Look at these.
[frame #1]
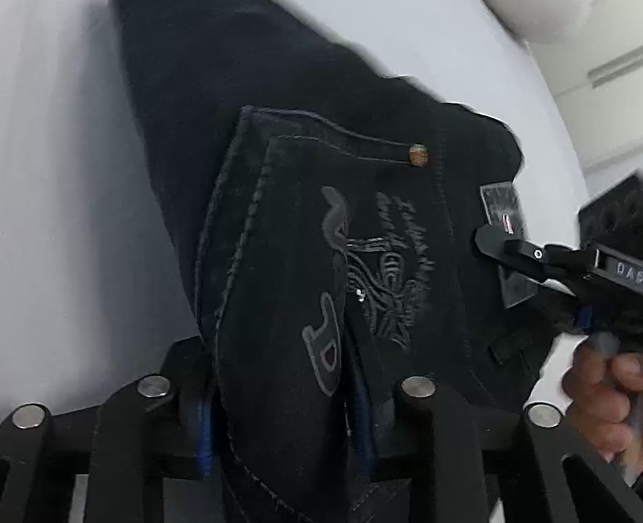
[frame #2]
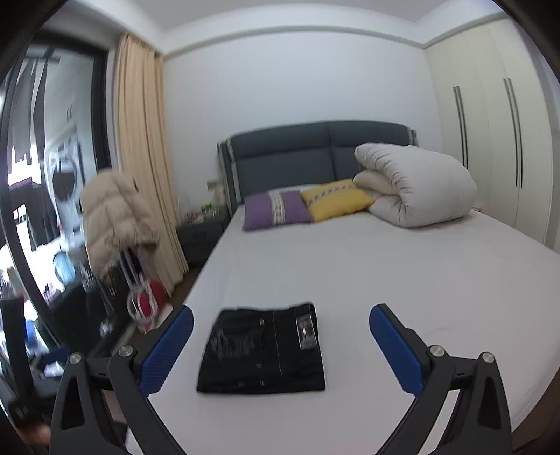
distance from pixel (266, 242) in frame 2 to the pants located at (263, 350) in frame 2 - 668 millimeters
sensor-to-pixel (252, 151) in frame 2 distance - 1855 millimeters
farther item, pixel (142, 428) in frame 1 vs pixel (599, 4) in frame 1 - pixel (599, 4) in frame 1
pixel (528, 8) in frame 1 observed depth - 791 millimeters
